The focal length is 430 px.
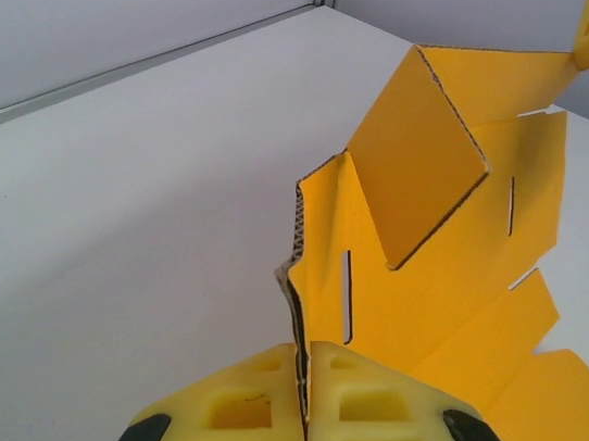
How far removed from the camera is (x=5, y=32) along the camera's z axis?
361mm

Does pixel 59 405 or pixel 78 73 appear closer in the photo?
pixel 59 405

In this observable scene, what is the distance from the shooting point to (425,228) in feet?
0.335

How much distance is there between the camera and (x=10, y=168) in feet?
1.070

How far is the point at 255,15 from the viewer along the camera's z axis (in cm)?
61.6

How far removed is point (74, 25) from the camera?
1.329 ft

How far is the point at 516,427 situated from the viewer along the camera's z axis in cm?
25.4

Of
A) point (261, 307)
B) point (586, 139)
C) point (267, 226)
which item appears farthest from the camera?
point (586, 139)

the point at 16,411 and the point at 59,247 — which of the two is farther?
the point at 59,247

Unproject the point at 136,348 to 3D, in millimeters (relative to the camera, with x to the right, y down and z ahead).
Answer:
(-91, 74, 246)

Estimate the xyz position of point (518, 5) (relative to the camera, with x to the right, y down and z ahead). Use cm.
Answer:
(29.9, -28.6, 55.7)

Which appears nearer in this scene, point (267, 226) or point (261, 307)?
point (261, 307)

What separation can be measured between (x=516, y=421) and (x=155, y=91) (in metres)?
0.415

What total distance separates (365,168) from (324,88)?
406 mm

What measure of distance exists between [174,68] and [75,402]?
1.196 ft

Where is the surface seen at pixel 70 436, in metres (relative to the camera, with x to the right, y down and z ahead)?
(-0.111, 0.106, 0.210)

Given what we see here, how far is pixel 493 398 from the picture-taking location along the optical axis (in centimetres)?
26.3

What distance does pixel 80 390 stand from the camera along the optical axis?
0.738 feet

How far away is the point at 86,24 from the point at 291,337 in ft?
1.207

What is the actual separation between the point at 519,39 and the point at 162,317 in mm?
588

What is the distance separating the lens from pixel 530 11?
552 millimetres

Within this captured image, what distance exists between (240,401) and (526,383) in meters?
0.267

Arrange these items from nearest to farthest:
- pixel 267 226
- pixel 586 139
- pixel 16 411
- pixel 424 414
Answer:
pixel 424 414
pixel 16 411
pixel 267 226
pixel 586 139
